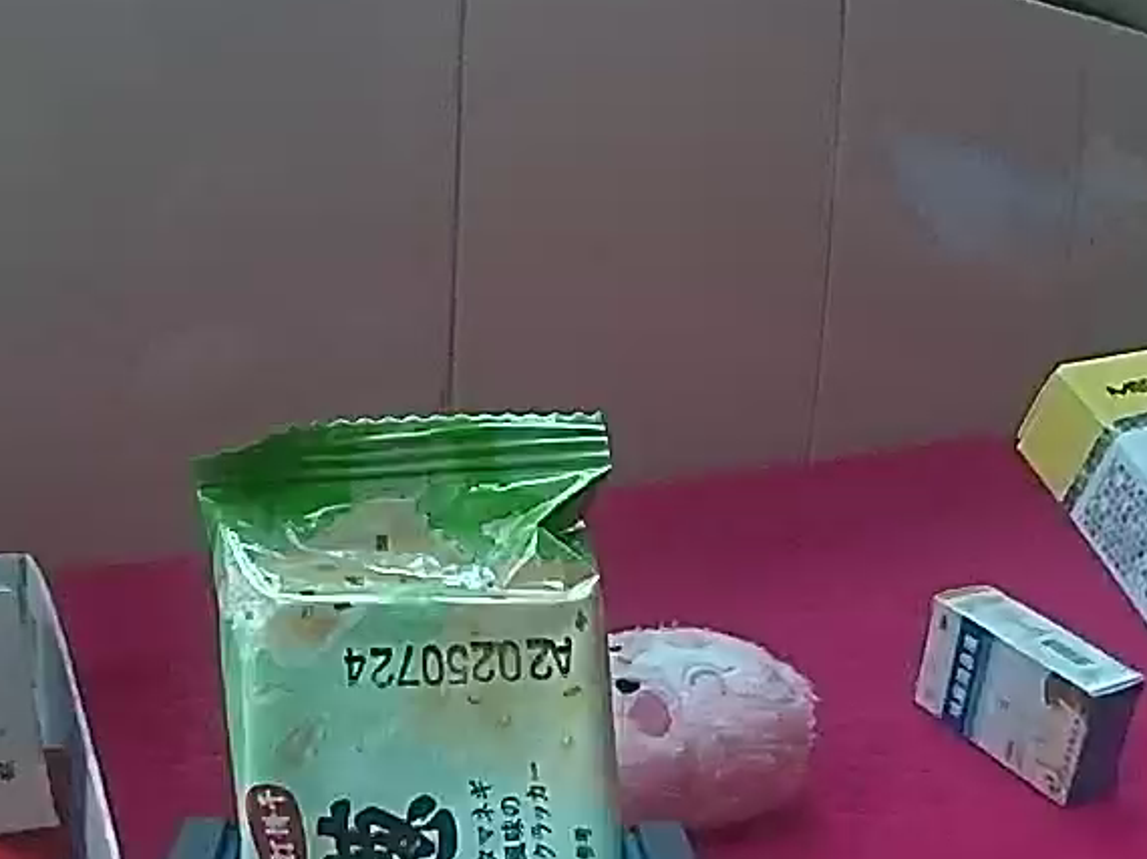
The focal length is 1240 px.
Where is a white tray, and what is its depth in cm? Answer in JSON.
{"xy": [63, 662], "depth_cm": 28.6}
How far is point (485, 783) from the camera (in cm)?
12.0
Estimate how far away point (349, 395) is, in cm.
46.5
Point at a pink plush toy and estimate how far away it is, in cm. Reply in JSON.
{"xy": [713, 729], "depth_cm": 27.9}
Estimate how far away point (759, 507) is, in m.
0.52
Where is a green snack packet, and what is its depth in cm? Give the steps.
Pixel: (413, 779)
Edges: (235, 825), (616, 816)
Size in the image = √((616 − 235)² + (825 − 816)²) = 381 px
Real size ≈ 3.7 cm
Distance from the camera = focal length × real size ÷ size in the image = 1240 × 3.7 ÷ 381 = 12.0 cm
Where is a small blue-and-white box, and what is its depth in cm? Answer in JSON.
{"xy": [1033, 715], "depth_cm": 31.3}
